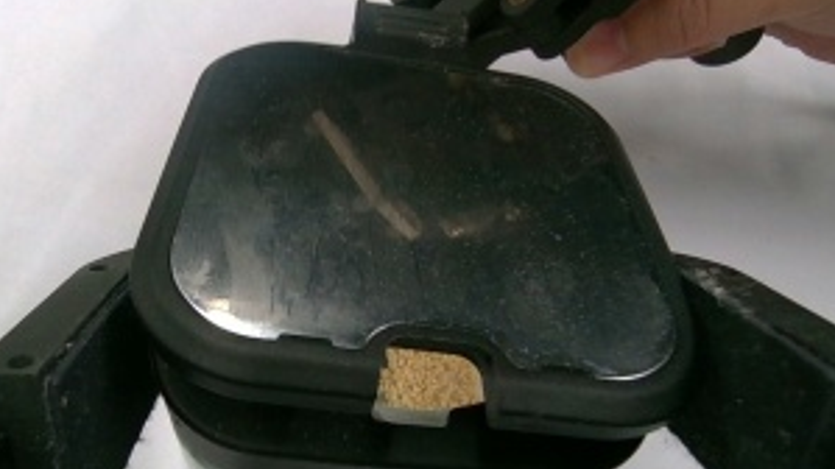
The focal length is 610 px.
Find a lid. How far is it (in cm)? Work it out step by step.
Location: (400, 202)
Opposite edges: (151, 208), (670, 265)
Apparent span = √((670 − 151)² + (265 − 208)²) = 522 px
Real span ≈ 7.0 cm
Depth = focal length × real span ÷ apparent span = 610 × 7.0 ÷ 522 = 8.2 cm
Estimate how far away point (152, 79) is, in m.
0.23
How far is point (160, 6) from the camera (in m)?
0.25
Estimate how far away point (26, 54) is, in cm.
22.7
